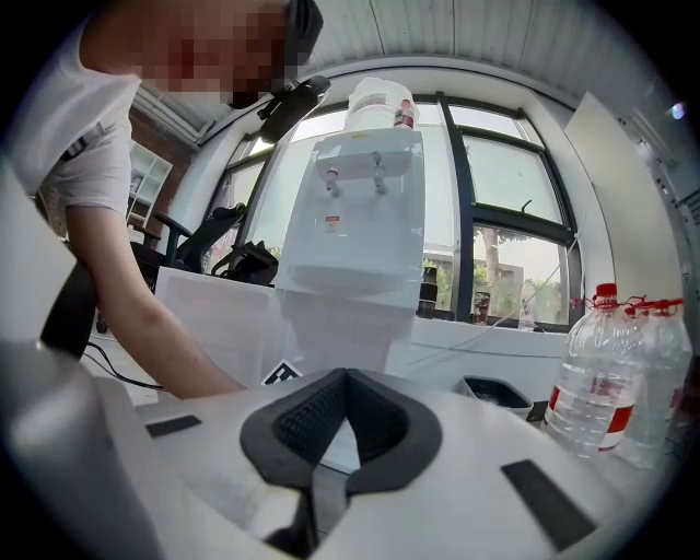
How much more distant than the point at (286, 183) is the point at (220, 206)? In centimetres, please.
about 33.4 cm

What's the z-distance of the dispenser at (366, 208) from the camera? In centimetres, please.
about 34.8 cm

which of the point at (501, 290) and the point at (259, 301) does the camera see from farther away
the point at (501, 290)

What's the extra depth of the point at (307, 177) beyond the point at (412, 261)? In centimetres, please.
about 10.2 cm

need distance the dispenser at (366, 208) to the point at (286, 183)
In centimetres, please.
about 140.4 cm

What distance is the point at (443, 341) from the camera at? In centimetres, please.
about 52.4 cm

